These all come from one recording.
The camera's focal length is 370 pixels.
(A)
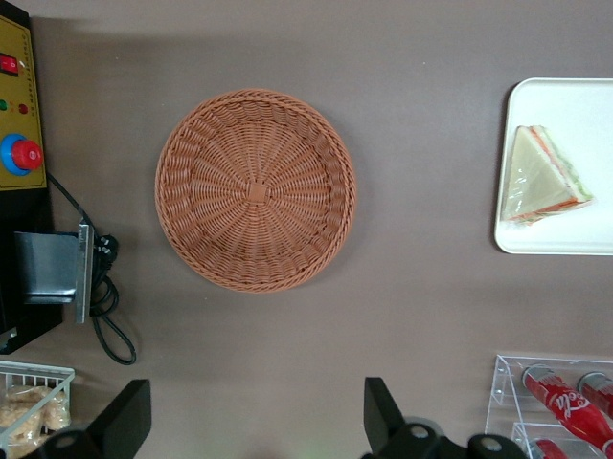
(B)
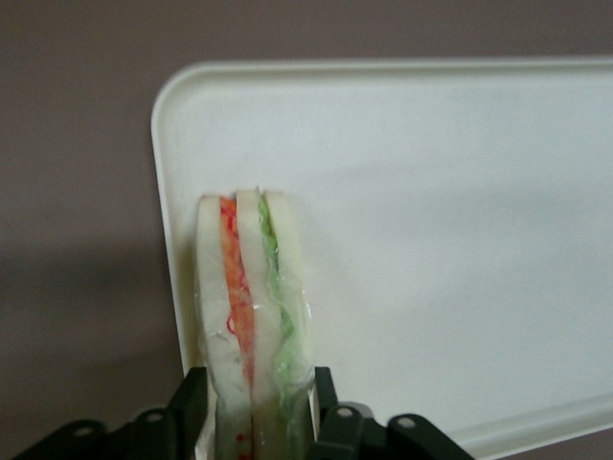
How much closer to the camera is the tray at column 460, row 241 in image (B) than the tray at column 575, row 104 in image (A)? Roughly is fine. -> 31 centimetres
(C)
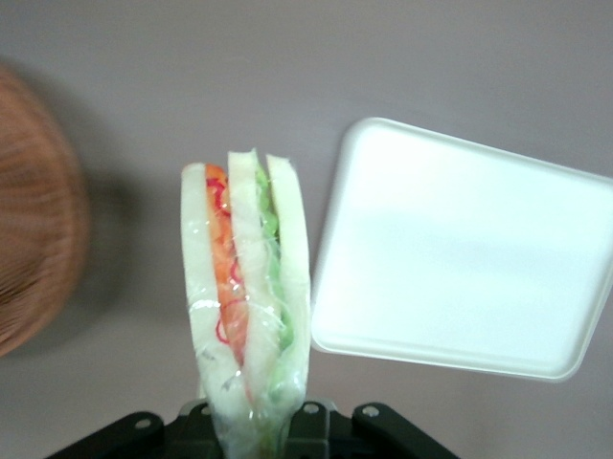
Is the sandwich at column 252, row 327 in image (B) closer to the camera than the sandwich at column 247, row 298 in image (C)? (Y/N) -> N
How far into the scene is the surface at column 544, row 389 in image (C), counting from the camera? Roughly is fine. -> 50 centimetres
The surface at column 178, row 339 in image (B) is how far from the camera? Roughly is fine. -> 22 centimetres
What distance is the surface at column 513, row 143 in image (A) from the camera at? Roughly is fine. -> 57 centimetres
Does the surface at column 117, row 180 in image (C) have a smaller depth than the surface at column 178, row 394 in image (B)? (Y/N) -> N
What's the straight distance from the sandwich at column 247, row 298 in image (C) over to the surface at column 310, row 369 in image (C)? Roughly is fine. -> 35 centimetres
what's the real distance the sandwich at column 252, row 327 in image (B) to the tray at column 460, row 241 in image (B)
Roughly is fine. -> 17 centimetres
